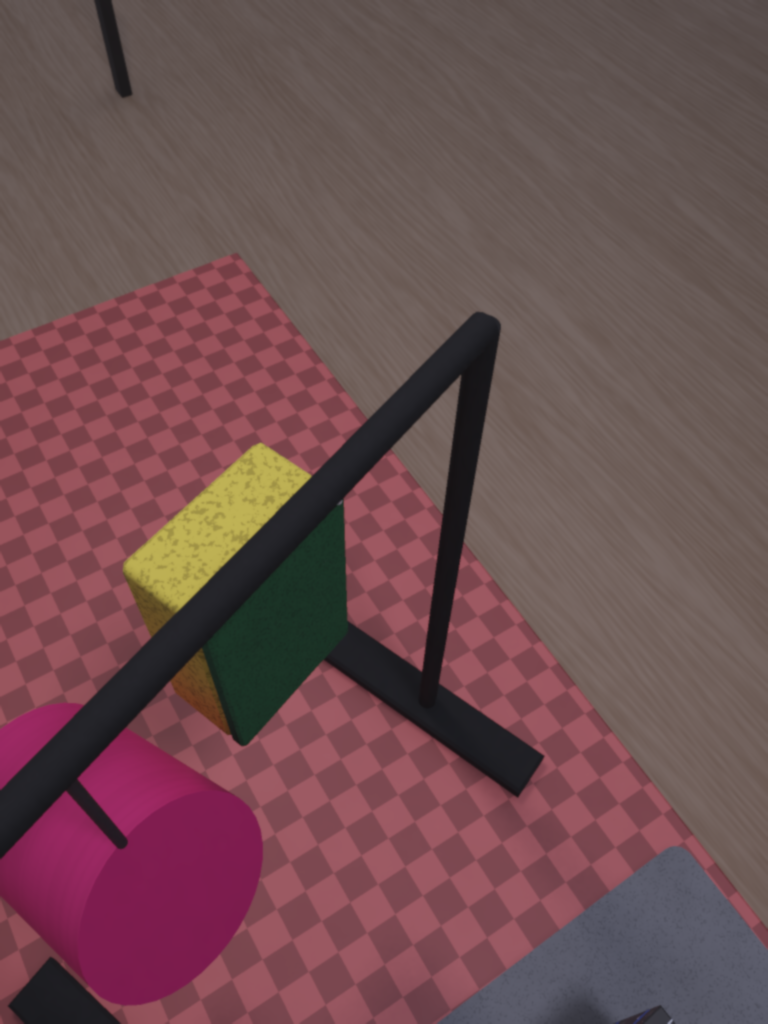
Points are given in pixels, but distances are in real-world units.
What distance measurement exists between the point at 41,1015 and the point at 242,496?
0.363 meters

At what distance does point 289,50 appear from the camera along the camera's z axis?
2658mm

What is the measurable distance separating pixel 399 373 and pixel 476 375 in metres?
1.640

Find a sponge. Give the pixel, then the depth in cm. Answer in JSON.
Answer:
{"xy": [273, 615], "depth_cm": 28.4}

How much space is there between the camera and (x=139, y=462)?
69.8 cm

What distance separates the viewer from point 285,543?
25.2 cm

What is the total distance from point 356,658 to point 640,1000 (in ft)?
0.838

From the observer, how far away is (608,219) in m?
2.246

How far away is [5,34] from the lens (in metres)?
2.676

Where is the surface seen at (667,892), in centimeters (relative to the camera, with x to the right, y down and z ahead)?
(16.6, 22.3, 52.6)

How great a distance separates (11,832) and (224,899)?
0.421 ft

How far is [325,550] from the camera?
29.0 centimetres

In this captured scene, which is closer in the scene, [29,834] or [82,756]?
[82,756]

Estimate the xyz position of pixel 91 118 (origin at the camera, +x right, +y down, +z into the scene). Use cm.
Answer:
(-79.7, -107.3, 244.5)

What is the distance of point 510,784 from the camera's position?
0.551 m

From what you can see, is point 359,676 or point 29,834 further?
point 359,676

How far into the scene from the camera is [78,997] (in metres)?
0.481

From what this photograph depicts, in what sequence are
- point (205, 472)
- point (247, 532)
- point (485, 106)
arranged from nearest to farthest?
point (247, 532) < point (205, 472) < point (485, 106)
